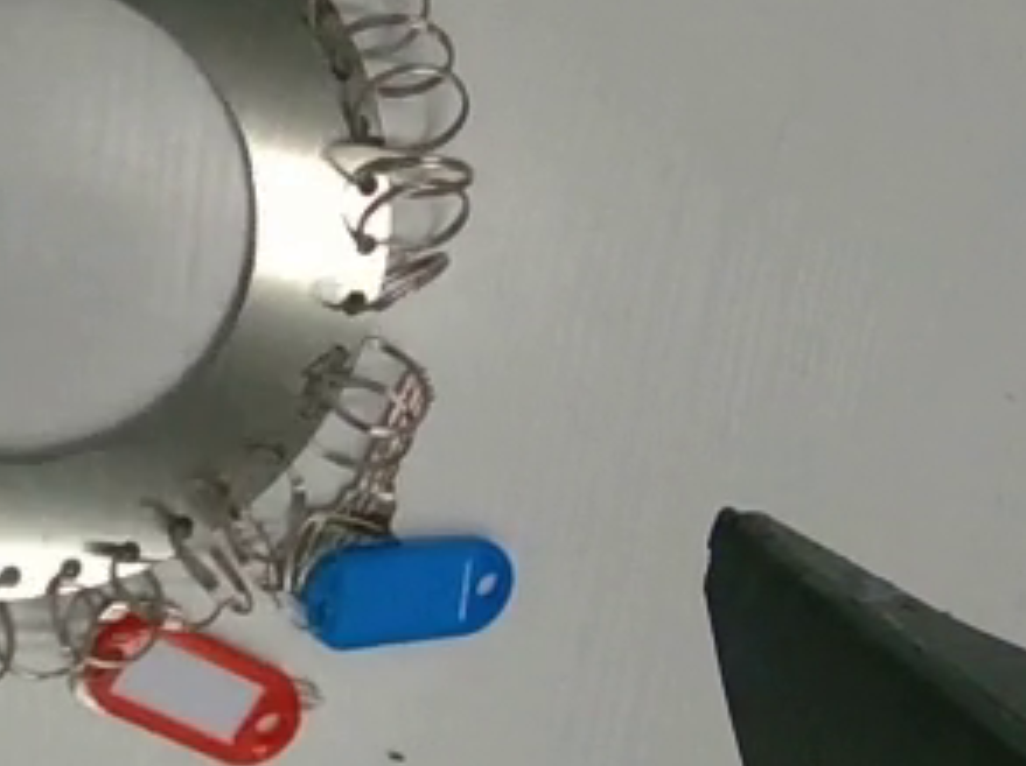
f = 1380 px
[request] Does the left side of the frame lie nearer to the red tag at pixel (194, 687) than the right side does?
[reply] Yes
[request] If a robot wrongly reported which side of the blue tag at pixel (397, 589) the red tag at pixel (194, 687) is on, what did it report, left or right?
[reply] Right
